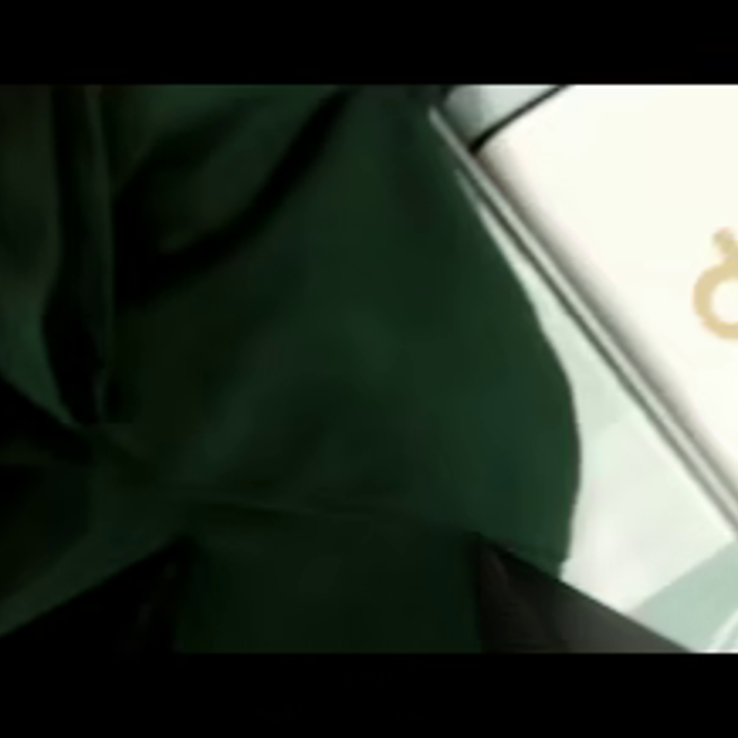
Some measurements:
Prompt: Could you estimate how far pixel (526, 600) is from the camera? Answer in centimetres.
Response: 15.9 centimetres

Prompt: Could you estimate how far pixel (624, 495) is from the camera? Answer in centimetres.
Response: 21.3 centimetres

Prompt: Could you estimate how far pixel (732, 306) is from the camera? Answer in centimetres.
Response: 21.4 centimetres

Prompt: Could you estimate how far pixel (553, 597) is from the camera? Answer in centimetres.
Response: 15.7 centimetres

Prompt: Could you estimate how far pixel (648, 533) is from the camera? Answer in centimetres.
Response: 21.3 centimetres

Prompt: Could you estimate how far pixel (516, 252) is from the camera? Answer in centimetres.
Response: 21.5 centimetres

